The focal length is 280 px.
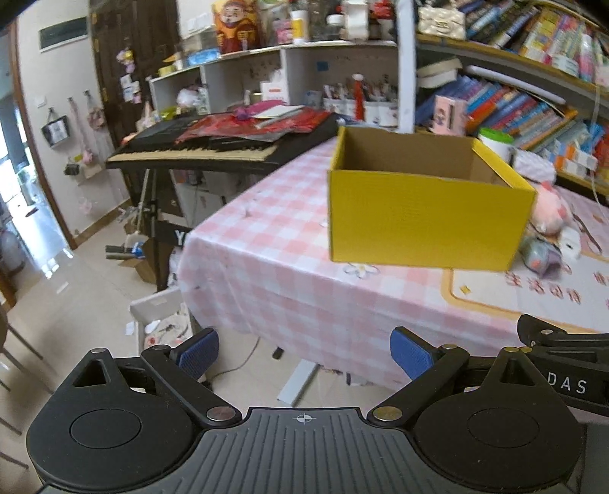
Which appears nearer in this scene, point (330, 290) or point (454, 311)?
point (454, 311)

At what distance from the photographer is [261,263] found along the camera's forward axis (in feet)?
1.200

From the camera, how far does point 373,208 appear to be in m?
0.286

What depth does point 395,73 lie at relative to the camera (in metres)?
0.828

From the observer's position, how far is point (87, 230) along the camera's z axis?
1.915m

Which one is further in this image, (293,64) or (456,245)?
(293,64)

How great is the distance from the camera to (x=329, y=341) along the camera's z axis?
0.395 metres

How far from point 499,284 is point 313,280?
0.769 feet

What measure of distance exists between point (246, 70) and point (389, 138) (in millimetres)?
1026

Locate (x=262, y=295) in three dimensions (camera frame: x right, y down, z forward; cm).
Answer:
(-6.4, 4.8, 40.5)

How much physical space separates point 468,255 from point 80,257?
8.060 feet

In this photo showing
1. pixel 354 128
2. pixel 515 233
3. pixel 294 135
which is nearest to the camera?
pixel 515 233

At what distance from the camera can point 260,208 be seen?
460 millimetres

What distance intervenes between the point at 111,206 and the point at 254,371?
209.9 centimetres

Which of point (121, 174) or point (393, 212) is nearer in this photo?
point (393, 212)

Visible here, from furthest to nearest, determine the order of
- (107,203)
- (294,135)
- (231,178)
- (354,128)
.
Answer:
(107,203), (231,178), (294,135), (354,128)

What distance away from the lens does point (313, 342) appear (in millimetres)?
416

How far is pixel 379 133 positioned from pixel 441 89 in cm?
45.8

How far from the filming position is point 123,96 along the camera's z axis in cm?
153.3

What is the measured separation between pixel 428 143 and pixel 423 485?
48.2 cm

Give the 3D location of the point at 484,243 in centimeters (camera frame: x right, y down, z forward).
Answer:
(20.8, -2.2, 28.4)

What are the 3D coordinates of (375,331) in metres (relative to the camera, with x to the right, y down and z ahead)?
(0.084, 0.086, 0.335)

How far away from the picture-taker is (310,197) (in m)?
0.478
